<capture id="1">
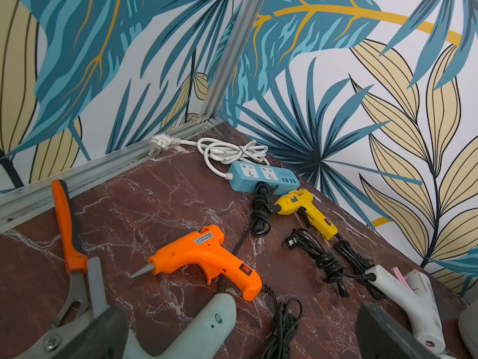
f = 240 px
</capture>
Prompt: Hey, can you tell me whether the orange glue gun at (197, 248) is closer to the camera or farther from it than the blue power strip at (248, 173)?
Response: closer

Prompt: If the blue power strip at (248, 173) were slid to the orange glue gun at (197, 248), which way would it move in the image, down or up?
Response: down

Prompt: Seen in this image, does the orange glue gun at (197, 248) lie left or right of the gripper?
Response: left

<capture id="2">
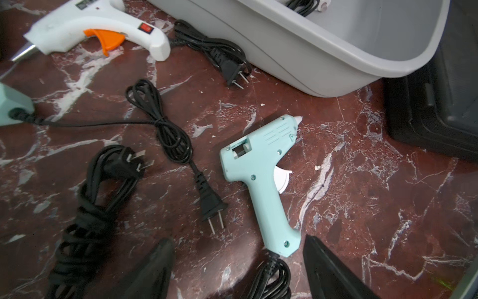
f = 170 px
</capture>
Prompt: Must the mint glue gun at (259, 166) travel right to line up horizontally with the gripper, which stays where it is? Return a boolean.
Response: false

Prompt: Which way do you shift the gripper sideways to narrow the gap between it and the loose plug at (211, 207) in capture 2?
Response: left

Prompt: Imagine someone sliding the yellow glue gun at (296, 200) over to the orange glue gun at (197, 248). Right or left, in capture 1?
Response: left

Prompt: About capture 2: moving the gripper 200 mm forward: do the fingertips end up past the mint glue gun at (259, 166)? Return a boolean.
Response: true

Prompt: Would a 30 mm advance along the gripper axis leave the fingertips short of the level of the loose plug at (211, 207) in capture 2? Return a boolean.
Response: true

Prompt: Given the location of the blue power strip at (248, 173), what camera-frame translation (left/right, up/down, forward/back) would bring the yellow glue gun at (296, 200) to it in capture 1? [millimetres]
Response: 96 mm to the left / 50 mm up / 19 mm back

